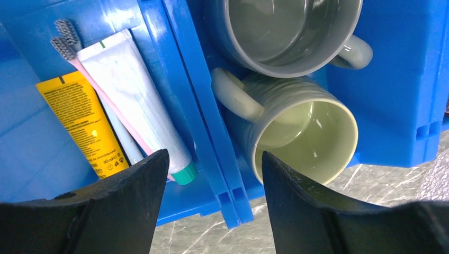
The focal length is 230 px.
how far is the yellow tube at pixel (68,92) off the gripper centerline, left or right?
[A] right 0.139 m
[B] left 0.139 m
B
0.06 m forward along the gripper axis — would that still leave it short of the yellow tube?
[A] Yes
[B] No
A
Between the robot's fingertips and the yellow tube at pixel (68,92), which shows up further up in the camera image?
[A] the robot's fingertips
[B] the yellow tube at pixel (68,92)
B
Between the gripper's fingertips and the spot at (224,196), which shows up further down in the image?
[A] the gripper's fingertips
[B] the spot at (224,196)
B
